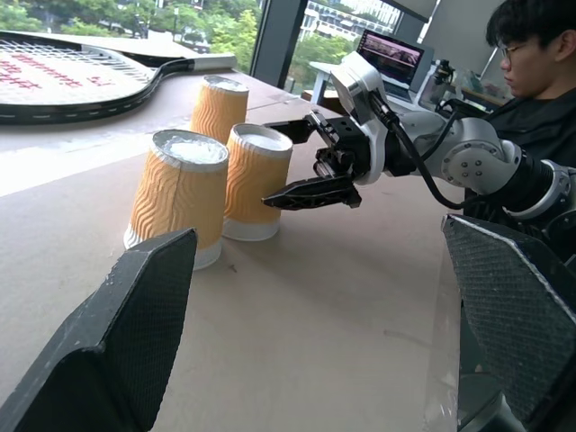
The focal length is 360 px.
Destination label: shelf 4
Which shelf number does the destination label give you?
The label gives shelf 4.
For this image, determine the depth of the laptop near (391, 58). I need it in metres. No need to be exact.
1.48 m
I'd like the distance from the camera to point (71, 189). I need it in metres. No need to be exact.
0.30 m
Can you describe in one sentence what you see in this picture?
A robot arm's gripper reaches toward three upside-down paper cups on a table near a window, with a racket to the left and a person wearing glasses at the right.
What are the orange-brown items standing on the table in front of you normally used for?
Holding drinks
Find the distance between the person near (531, 81) and the camera. I need it in metres. No need to be exact.
0.88 m
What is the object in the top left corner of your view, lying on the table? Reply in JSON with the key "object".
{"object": "racket"}
From where this photo was taken, how far away is point (220, 67)? I need it in metres. No need to be exact.
0.78 m
